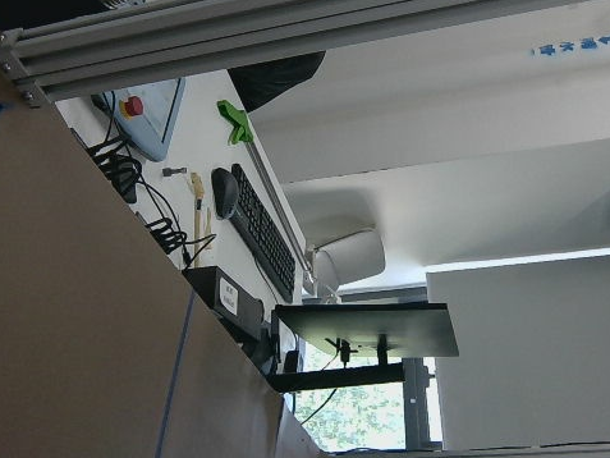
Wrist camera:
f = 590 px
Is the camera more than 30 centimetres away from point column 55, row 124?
yes

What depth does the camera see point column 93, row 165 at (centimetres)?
Point column 93, row 165 sits 67 centimetres from the camera.

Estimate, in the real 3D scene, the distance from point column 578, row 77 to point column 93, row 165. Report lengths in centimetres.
A string stretched from point column 578, row 77 to point column 93, row 165 would measure 226 centimetres.

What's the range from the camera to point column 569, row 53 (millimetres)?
From the lens, point column 569, row 53 is about 2305 millimetres away.

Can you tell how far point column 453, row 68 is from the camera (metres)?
From where the picture was taken, point column 453, row 68 is about 2.44 metres away.

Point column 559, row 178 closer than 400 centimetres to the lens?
yes

